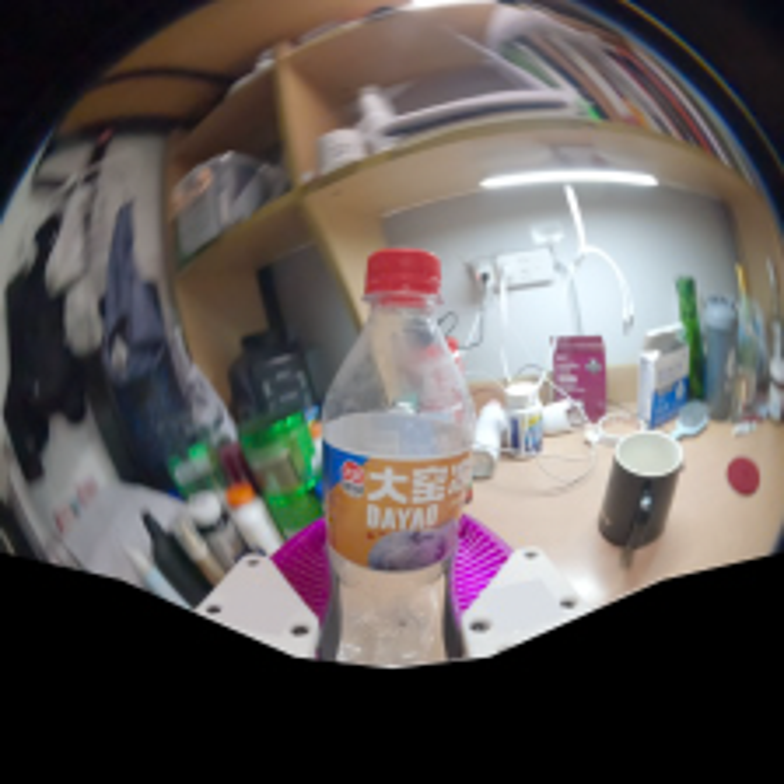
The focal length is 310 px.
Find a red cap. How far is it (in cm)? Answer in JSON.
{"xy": [397, 271], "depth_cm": 9.1}
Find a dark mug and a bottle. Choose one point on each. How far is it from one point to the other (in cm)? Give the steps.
Dark mug: at (621, 523), depth ≈ 22.7 cm
Bottle: at (397, 411), depth ≈ 8.4 cm
Difference across the image ≈ 27.1 cm
Depth difference = 22.7 - 8.4 = 14.3 cm
Distance = √(difference across the image² + depth difference²) = √(27.1² + 14.3²) = 30.6 cm
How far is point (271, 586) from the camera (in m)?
0.073
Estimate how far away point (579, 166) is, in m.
0.289
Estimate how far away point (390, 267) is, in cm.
9.1
